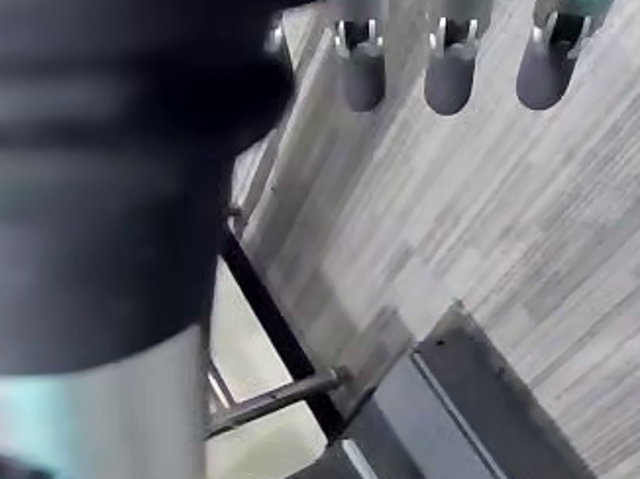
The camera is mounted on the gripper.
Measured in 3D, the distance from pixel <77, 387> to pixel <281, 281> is 110.4 centimetres.
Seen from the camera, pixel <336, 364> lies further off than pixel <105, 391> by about 101.0 centimetres.
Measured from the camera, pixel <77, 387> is 6.4 centimetres away.
